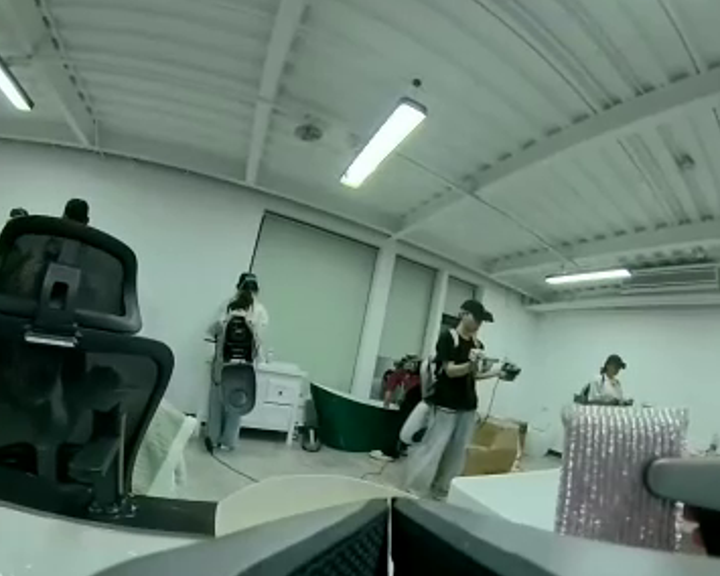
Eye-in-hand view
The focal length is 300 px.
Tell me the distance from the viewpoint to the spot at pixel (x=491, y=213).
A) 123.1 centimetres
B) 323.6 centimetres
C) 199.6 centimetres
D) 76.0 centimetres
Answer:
B)
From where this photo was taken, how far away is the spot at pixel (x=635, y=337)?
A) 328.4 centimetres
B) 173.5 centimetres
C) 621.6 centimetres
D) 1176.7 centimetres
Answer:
A)
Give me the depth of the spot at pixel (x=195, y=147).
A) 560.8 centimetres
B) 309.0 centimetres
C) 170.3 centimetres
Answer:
B)
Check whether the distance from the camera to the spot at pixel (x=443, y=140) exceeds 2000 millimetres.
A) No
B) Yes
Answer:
B)
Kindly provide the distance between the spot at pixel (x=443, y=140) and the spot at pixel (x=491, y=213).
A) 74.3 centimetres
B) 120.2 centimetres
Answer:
B)
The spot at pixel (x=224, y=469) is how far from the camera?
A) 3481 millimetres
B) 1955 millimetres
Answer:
B)
